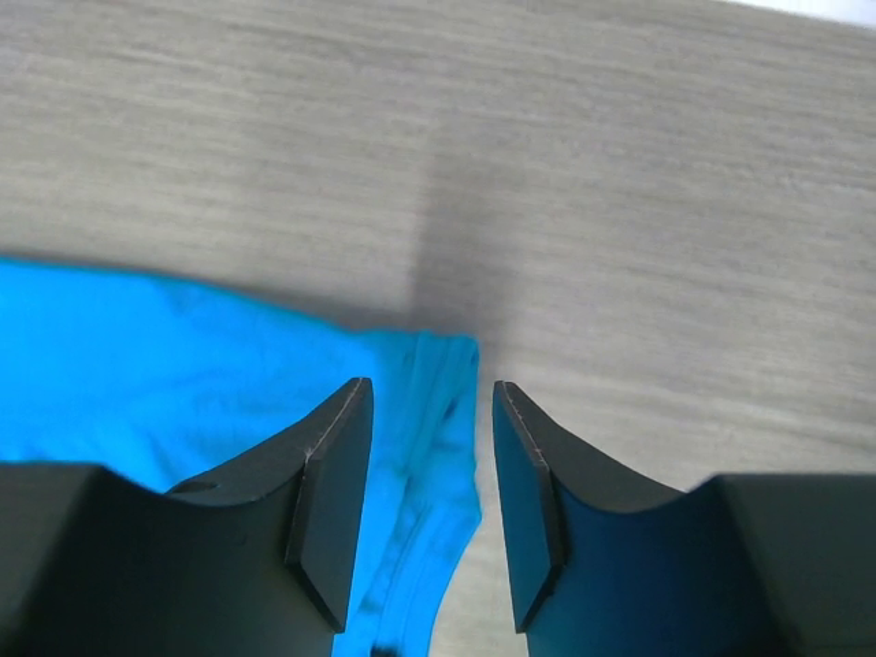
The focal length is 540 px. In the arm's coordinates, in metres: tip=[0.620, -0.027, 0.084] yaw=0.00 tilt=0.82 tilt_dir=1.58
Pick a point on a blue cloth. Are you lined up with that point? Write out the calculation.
Blue cloth: at (151, 377)
Where the gripper would land if lowered straight down: (433, 369)
Error right in the picture ≈ -0.109 m
Error up in the picture ≈ -0.005 m
Picture right, in the arm's axes = (cos(yaw), sin(yaw)) = (cos(0.00), sin(0.00)) = (1.000, 0.000)
Picture up, in the arm's axes = (-sin(yaw), cos(yaw)) = (0.000, 1.000)
Move = error right × picture right + error up × picture up = -0.109 × (1.000, 0.000) + (-0.005) × (0.000, 1.000) = (-0.109, -0.005) m
New position = tip + move = (0.620, -0.027) + (-0.109, -0.005) = (0.511, -0.032) m
Distance to move = √((-0.109)² + (-0.005)²) = 0.109 m
Lined up (within 0.02 m)? 0.109 ≥ 0.02, so no
